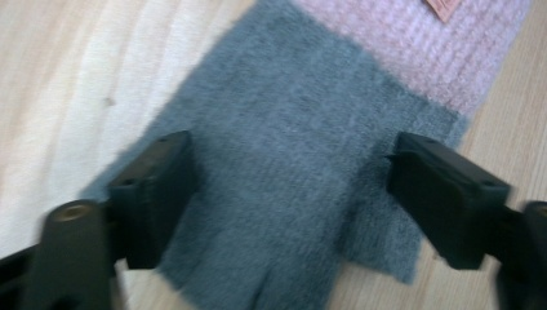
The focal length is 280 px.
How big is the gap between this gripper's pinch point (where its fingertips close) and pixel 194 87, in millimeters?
45

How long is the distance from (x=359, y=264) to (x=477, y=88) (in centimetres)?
9.7

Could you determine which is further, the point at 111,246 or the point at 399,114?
the point at 399,114

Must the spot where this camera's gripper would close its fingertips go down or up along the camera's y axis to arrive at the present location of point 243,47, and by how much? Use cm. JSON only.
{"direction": "up", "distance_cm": 4.0}

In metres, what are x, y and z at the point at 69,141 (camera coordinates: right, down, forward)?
(-0.081, -0.005, 0.110)

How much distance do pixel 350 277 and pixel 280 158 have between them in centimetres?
5.8

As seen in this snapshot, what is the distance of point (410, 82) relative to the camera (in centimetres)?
11.7

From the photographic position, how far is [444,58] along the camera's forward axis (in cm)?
12.9

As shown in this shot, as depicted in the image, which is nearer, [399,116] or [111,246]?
[111,246]

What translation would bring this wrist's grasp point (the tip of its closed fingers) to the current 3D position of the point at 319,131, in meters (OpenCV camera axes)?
(0.012, -0.004, -0.003)

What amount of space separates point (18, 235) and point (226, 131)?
0.287 ft

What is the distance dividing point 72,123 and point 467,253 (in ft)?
0.455

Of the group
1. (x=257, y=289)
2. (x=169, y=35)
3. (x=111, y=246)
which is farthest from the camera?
(x=169, y=35)

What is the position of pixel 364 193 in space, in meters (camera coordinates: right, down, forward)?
(0.033, 0.014, 0.102)

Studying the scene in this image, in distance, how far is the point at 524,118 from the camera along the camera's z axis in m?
0.130

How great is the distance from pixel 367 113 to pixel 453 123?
0.039 m

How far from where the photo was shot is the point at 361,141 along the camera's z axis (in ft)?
0.344

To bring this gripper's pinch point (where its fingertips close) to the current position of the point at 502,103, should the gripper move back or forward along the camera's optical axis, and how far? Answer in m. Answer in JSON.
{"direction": "forward", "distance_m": 0.022}

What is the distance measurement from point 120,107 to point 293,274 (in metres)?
0.093

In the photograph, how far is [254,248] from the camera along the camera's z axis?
9.7cm

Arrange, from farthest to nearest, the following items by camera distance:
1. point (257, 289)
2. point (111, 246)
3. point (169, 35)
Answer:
point (169, 35) > point (257, 289) > point (111, 246)

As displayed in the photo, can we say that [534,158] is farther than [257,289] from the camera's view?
Yes

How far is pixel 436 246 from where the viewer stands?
2.90 inches

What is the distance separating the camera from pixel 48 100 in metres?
0.111

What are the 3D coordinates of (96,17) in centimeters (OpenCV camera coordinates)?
(-7.5, -5.8, 11.7)

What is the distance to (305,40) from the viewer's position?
0.111m

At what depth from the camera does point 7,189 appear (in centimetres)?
10.6
